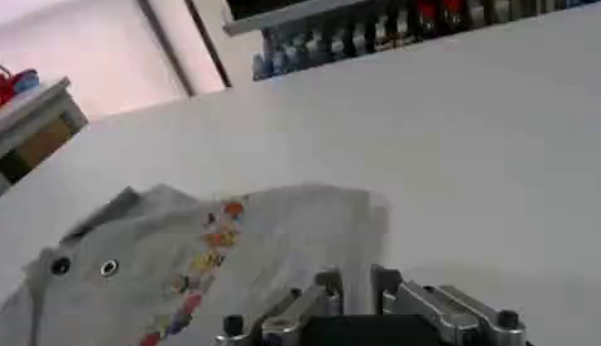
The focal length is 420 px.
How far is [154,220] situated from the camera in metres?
0.384

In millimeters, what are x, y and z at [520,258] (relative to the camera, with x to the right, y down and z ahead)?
(130, 50, 231)

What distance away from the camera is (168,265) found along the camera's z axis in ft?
1.121

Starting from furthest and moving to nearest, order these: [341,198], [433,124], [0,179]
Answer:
1. [0,179]
2. [433,124]
3. [341,198]

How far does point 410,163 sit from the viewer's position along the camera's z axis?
1.123 ft

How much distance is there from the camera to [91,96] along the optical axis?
2528mm

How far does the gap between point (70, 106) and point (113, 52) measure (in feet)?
3.895

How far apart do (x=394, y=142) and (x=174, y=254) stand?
8.32 inches

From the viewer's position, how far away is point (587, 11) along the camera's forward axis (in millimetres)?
448

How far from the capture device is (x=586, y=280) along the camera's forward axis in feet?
0.672

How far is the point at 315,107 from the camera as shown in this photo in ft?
1.624

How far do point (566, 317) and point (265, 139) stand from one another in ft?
1.132

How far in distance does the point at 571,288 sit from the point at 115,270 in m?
0.332

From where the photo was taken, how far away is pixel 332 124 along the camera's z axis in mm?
445

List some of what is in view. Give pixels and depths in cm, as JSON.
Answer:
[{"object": "shirt", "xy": [192, 279], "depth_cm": 32.0}]

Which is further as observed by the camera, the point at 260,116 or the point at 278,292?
the point at 260,116

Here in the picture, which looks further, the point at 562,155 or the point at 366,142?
the point at 366,142

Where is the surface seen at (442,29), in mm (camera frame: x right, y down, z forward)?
(425, -426, 1220)
